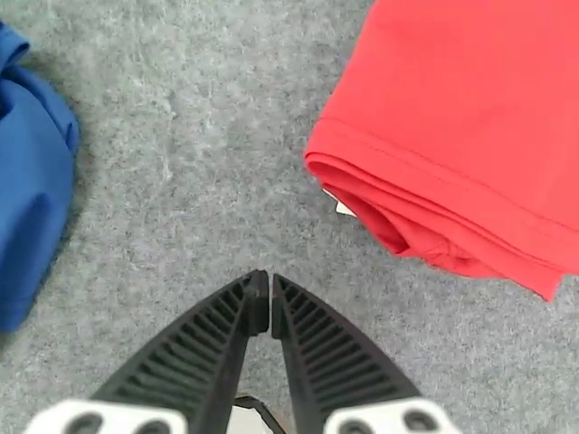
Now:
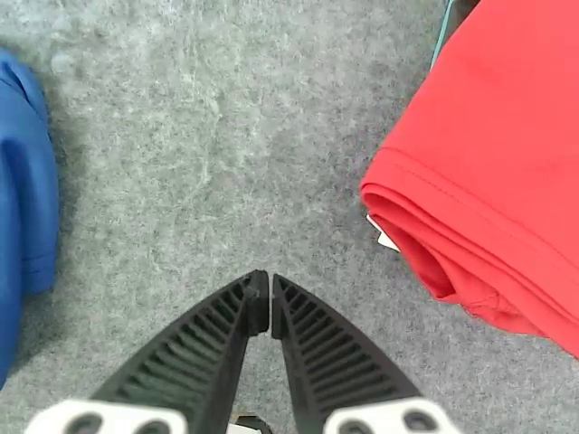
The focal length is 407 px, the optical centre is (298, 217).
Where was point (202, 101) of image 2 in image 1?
[154, 103]
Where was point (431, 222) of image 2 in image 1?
[373, 181]
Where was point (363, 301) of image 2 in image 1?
[336, 272]
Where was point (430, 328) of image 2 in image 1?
[404, 289]
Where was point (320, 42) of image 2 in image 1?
[260, 30]
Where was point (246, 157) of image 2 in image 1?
[204, 150]
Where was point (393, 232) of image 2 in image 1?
[346, 198]
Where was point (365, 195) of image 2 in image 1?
[310, 165]
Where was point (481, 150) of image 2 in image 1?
[413, 108]
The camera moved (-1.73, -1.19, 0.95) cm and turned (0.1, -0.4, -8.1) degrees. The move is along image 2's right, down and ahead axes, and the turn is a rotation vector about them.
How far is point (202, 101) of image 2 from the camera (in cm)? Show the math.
Match in image 1: (154, 103)
Lens distortion: small
Without the rotation = (154, 103) rotated by (-0.1, 0.4, 8.1) degrees = (175, 85)
Disparity in x = 175 - 202 = -27 px
Pixels from centre = 175 - 298 = -123 px
Depth = (focal length × move right - pixels from centre × move ahead) / disparity = (407 × (-1.73) - (-123) × 0.95) / (-27) = (-704.11 - (-116.85)) / (-27) = -587.26 / (-27) = 21.8 cm
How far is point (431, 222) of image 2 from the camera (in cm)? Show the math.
Match in image 1: (373, 181)
Lens distortion: small
Without the rotation = (373, 181) rotated by (-0.1, 0.4, 8.1) degrees = (380, 193)
Disparity in x = 380 - 431 = -51 px
Pixels from centre = 380 - 298 = 82 px
Depth = (focal length × move right - pixels from centre × move ahead) / disparity = (407 × (-1.73) - 82 × 0.95) / (-51) = (-704.11 - 77.9) / (-51) = -782.01 / (-51) = 15.3 cm
